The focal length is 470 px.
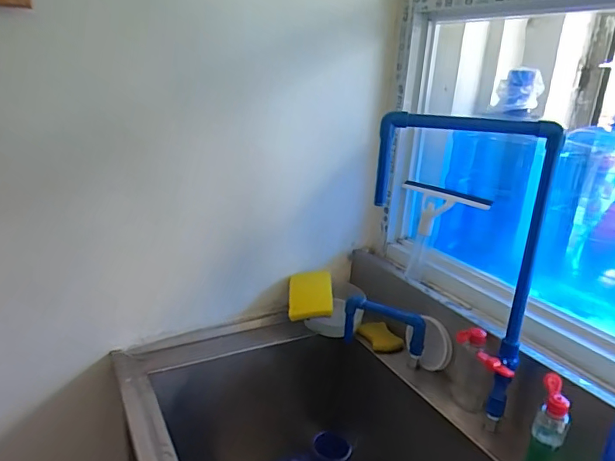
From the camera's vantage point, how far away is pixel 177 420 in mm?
976

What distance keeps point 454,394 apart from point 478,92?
75.4 cm

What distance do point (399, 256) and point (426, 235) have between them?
179 mm

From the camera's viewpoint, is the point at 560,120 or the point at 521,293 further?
the point at 560,120

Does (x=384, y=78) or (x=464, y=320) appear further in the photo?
(x=384, y=78)

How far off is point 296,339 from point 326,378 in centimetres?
15.5

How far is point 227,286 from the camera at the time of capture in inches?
43.53

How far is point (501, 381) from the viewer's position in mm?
798

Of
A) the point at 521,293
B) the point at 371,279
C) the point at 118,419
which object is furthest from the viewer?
the point at 371,279

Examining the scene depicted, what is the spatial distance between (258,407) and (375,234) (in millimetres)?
538

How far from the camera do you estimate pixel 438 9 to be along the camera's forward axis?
0.98m

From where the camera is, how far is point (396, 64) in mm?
1113

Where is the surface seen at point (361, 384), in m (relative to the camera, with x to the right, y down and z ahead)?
(0.135, 0.387, 1.179)

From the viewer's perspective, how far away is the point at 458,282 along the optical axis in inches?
41.19

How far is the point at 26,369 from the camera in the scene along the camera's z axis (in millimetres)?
812

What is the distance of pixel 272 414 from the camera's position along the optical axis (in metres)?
1.15

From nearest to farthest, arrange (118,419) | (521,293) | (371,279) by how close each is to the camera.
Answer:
1. (521,293)
2. (118,419)
3. (371,279)

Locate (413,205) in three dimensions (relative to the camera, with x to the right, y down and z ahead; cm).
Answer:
(27.0, -6.3, 119.6)

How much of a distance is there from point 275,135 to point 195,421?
651 mm

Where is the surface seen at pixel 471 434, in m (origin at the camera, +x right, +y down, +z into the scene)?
(0.295, 0.368, 0.845)

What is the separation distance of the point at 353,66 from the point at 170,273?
0.63m

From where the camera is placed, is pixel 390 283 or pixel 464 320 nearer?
pixel 464 320

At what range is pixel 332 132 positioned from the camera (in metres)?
1.13
